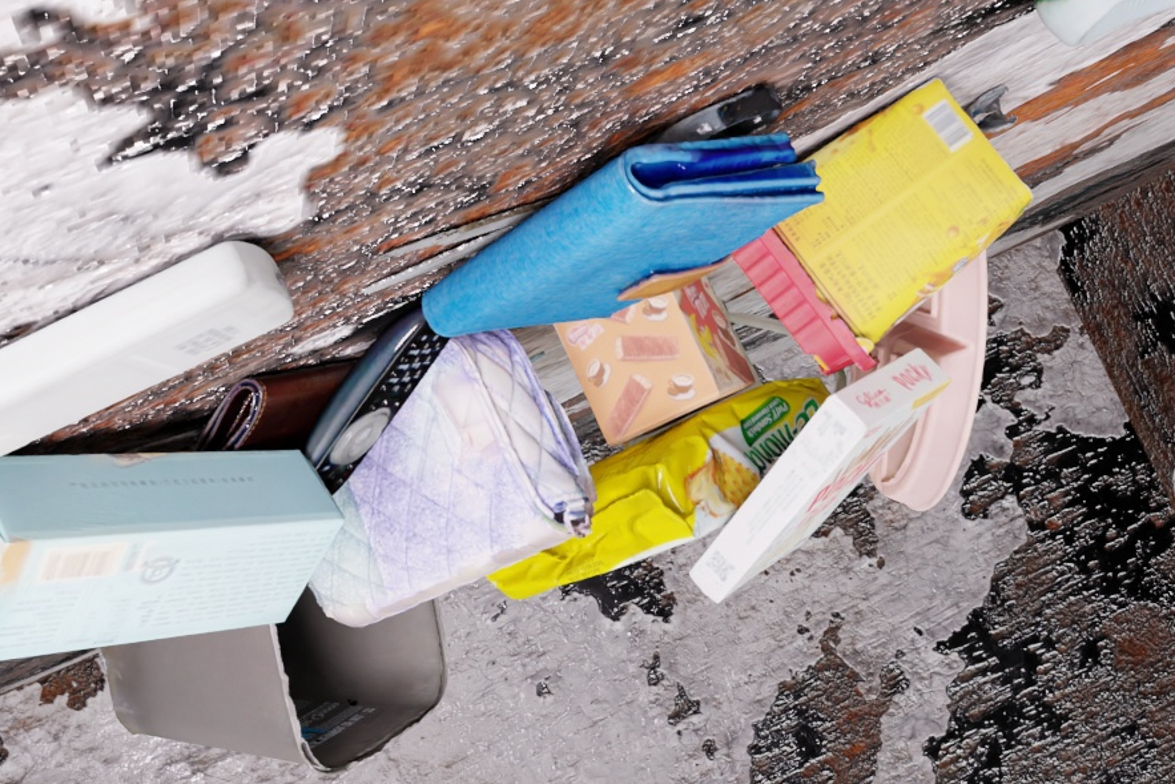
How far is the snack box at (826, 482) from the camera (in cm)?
66.0
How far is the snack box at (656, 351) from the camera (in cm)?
77.1
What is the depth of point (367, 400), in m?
0.594
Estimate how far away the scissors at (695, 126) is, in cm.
48.6
